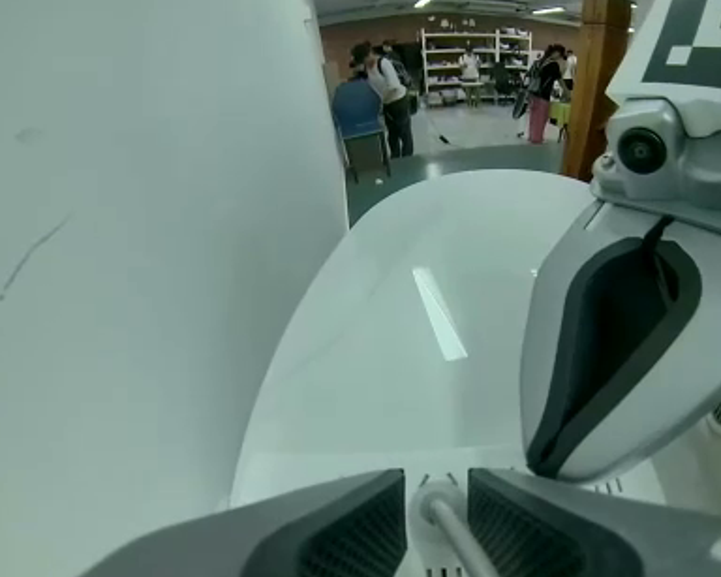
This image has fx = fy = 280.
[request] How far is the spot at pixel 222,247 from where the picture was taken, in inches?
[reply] around 11 in
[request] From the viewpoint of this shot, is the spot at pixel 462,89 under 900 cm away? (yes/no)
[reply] yes
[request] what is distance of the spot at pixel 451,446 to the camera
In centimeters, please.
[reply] around 14 cm
